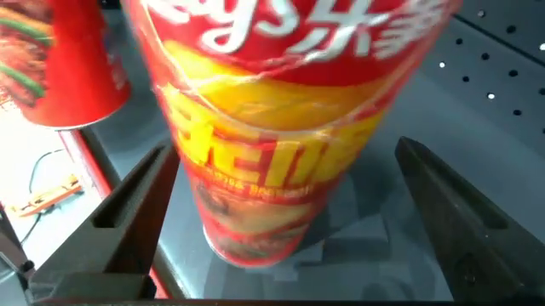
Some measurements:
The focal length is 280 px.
Between pixel (370,267) and pixel (489,45), the one that comes first in depth is pixel (370,267).
Between pixel (512,244) and pixel (131,112), the one that comes first in depth is pixel (512,244).
From the camera's viewpoint, the farther of pixel (491,244) and pixel (413,184) is pixel (413,184).
